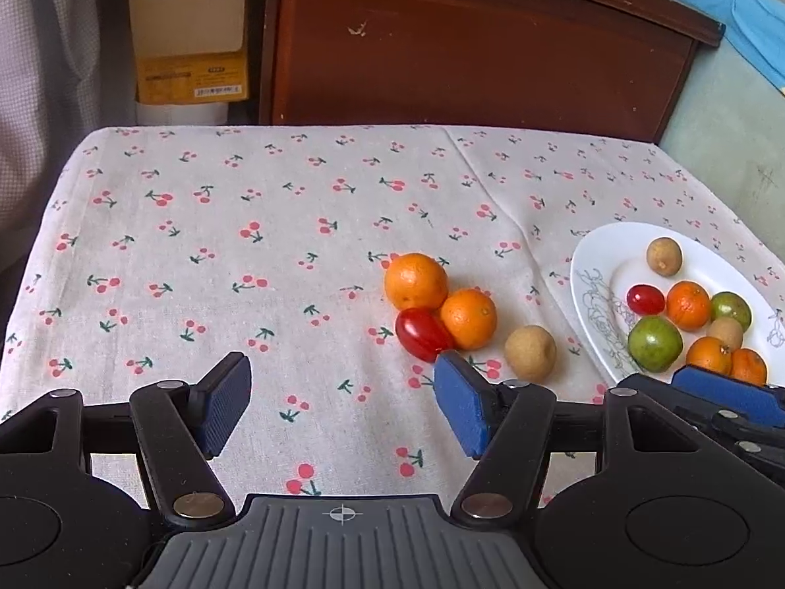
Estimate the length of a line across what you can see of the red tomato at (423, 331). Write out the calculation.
Real size ≈ 2.2 cm
Endpoints: (403, 346), (440, 320)
Size in pixels = √((440 - 403)² + (346 - 320)²) = 45 px
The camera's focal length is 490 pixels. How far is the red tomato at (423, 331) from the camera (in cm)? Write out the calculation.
Distance = focal length · real size / size in pixels = 490 · 2.2 / 45 = 24.0 cm
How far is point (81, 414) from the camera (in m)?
0.084
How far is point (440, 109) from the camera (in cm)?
42.7
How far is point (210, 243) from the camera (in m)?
0.271
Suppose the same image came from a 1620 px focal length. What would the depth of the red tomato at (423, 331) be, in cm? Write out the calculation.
Distance = focal length · real size / size in pixels = 1620 · 2.2 / 45 = 79.2 cm
